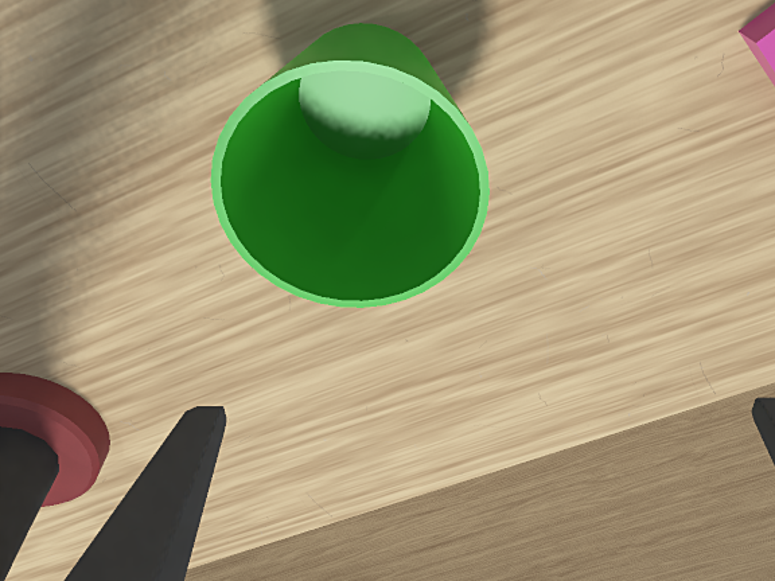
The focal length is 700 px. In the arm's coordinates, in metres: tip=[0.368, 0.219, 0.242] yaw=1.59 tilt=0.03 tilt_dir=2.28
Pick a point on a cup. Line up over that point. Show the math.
Cup: pixel (351, 172)
Spot straight below the gripper: (448, 110)
Error right in the picture ≈ -0.040 m
Error up in the picture ≈ -0.043 m
Picture right, in the arm's axes = (cos(yaw), sin(yaw)) = (cos(1.59), sin(1.59)) = (-0.019, 1.000)
Picture up, in the arm's axes = (-sin(yaw), cos(yaw)) = (-1.000, -0.019)
Move = error right × picture right + error up × picture up = -0.040 × (-0.019, 1.000) + (-0.043) × (-1.000, -0.019) = (0.044, -0.039) m
Goal = tip + move = (0.368, 0.219) + (0.044, -0.039) = (0.412, 0.180) m
Distance to move = √(0.044² + (-0.039)²) = 0.059 m
Lined up before moving (within 0.02 m)? 0.059 ≥ 0.02, so no
